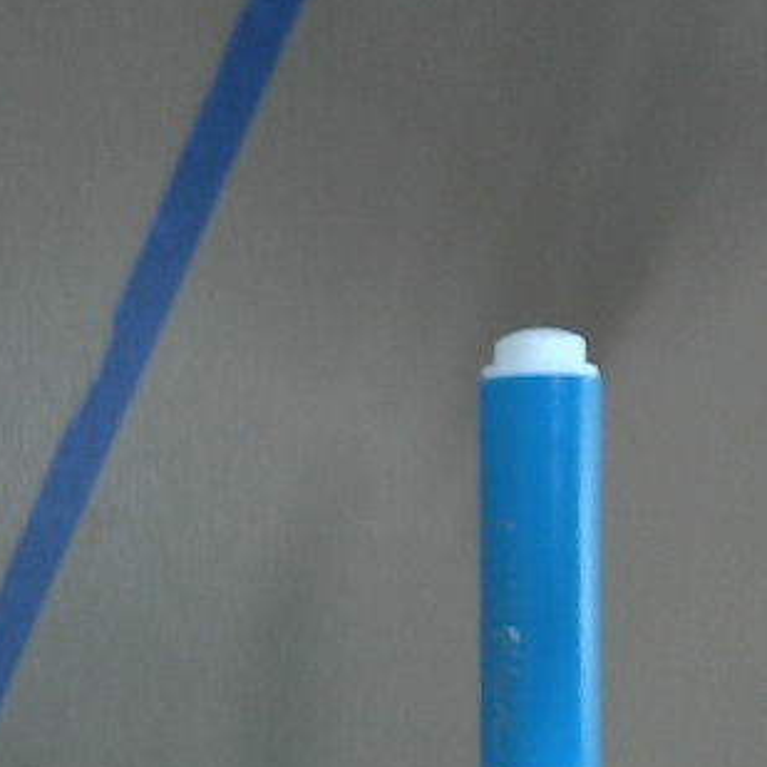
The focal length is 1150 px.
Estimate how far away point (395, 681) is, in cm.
28.8
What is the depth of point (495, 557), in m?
0.132
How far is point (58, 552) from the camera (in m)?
0.259
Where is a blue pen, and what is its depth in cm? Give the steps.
Position in the image: (539, 383)
Opposite edges: (482, 693), (599, 693)
Span in the image = 599 - 482 = 117 px
Real span: about 1.3 cm
Depth = focal length * real span / span in the image = 1150 * 1.3 / 117 = 12.8 cm
